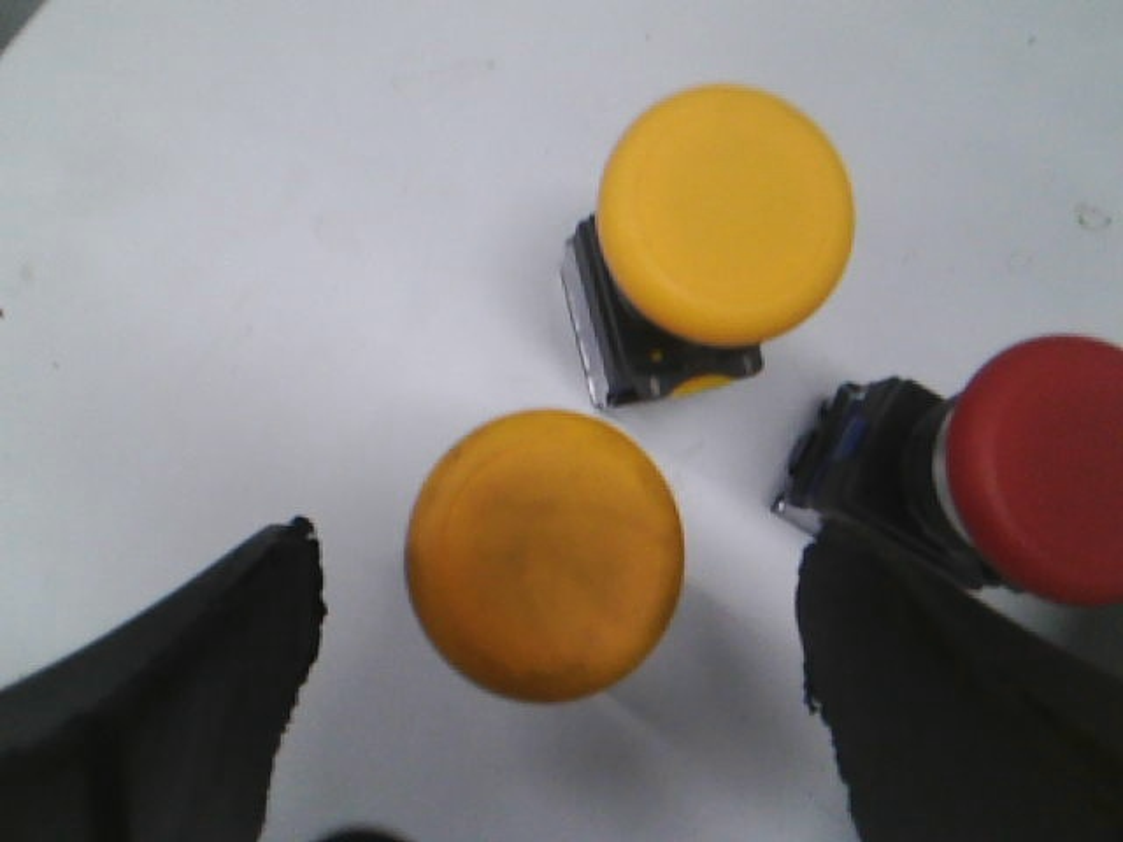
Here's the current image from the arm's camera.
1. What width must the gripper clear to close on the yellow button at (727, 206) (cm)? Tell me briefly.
Close to 3.8 cm.
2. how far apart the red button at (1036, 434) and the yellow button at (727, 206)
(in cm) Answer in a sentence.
I get 5.5 cm.
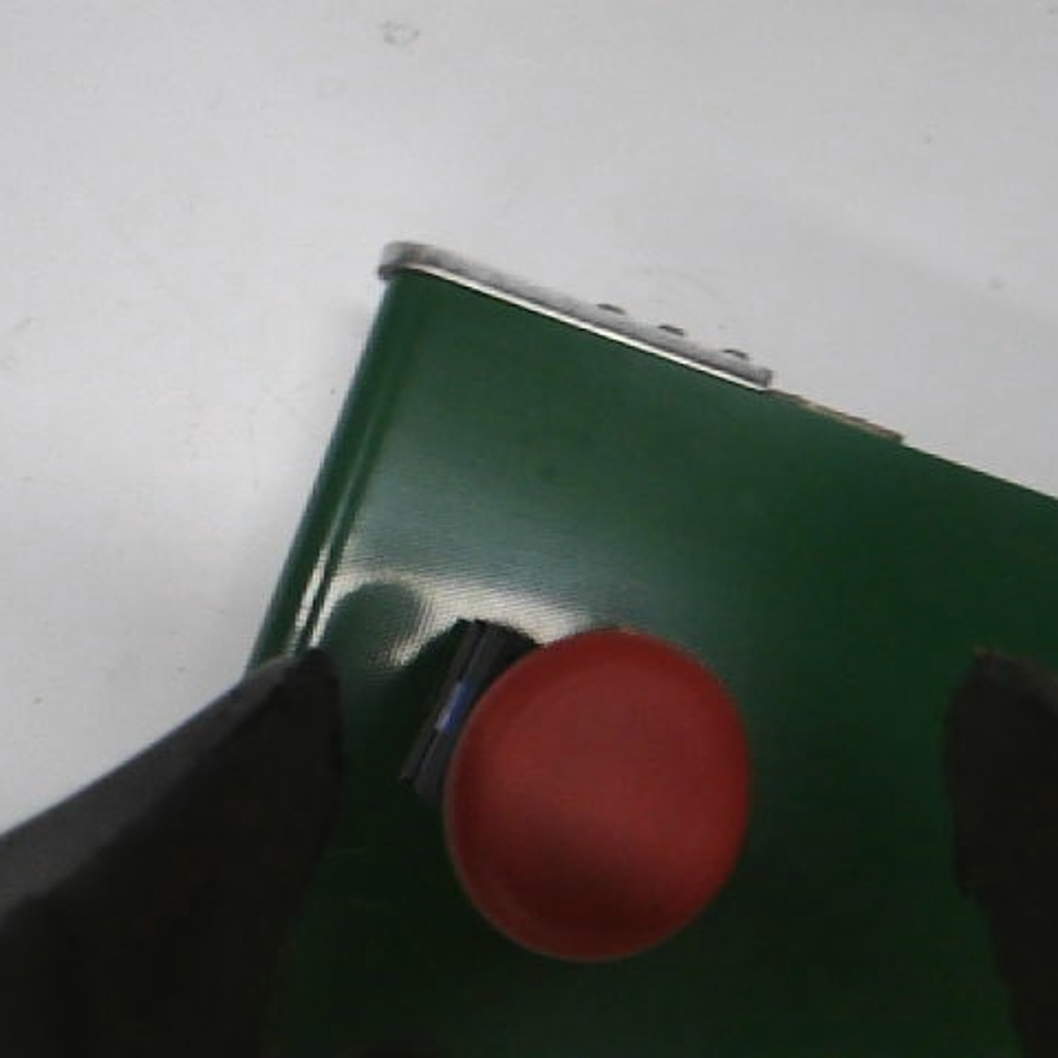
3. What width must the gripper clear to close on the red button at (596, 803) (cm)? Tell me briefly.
Close to 4.0 cm.
